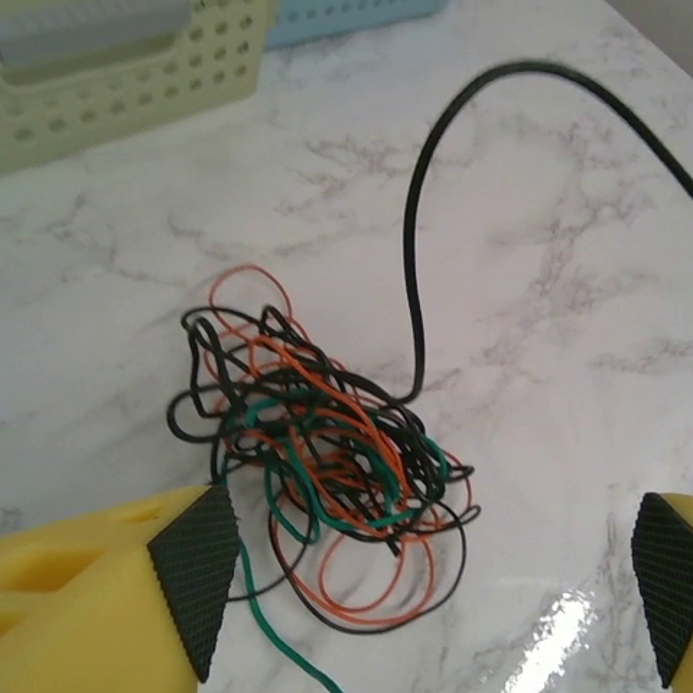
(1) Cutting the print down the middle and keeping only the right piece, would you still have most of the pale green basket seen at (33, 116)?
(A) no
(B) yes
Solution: (A)
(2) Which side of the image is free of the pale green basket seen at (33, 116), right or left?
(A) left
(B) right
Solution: (B)
